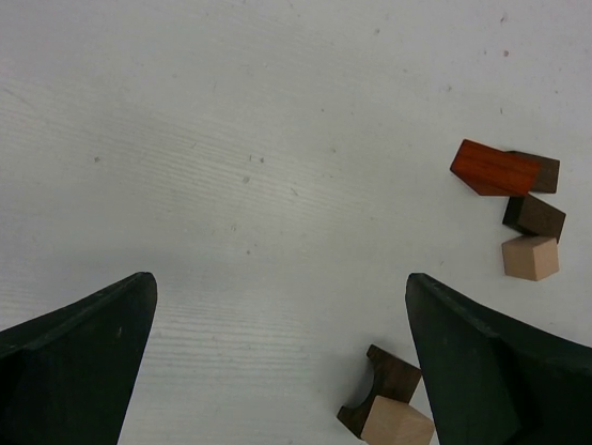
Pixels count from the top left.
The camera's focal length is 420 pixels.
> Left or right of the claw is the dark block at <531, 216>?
The answer is right.
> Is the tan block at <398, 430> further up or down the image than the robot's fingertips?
The tan block at <398, 430> is further down in the image.
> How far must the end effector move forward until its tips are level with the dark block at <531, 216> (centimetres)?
Around 16 centimetres to go.
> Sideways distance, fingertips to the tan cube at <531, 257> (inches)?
Around 8 inches right.
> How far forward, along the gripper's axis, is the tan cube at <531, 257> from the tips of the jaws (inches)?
Roughly 5 inches.
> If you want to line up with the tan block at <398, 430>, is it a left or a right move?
Right for the tan block at <398, 430>.
